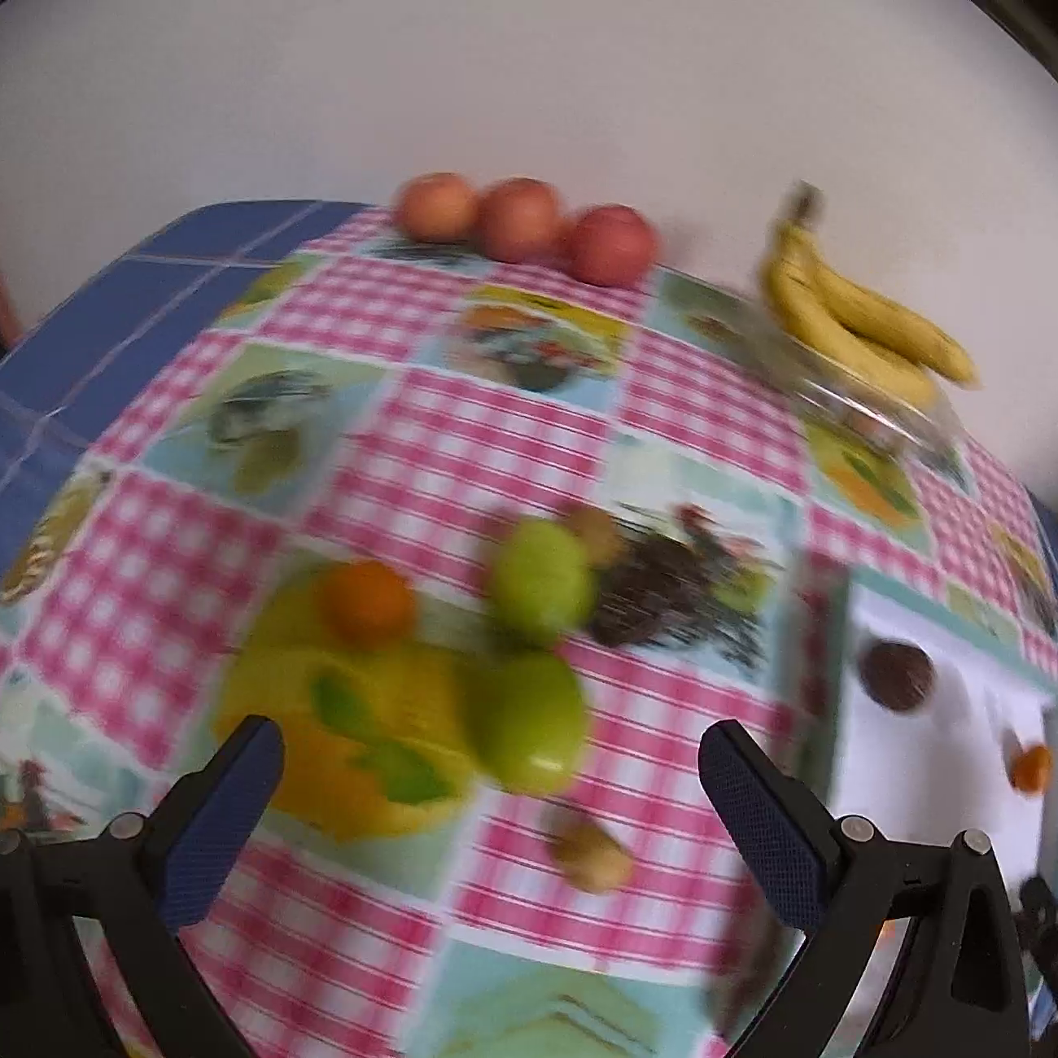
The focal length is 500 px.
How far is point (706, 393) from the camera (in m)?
0.269
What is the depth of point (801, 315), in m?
0.227
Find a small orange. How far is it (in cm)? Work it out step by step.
Location: (367, 601)
Edge pixels: (320, 611), (414, 596)
Span in pixels = √((414 − 320)² + (611 − 596)²) = 95 px
Actual span ≈ 3.4 cm
Depth = focal length × actual span / span in pixels = 500 × 3.4 / 95 = 17.9 cm
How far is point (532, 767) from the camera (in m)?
0.142
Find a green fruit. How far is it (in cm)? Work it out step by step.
Location: (544, 585)
Edge pixels: (509, 629), (575, 537)
Span in pixels = √((575 − 509)² + (629 − 537)²) = 113 px
Actual span ≈ 4.1 cm
Depth = focal length × actual span / span in pixels = 500 × 4.1 / 113 = 18.1 cm
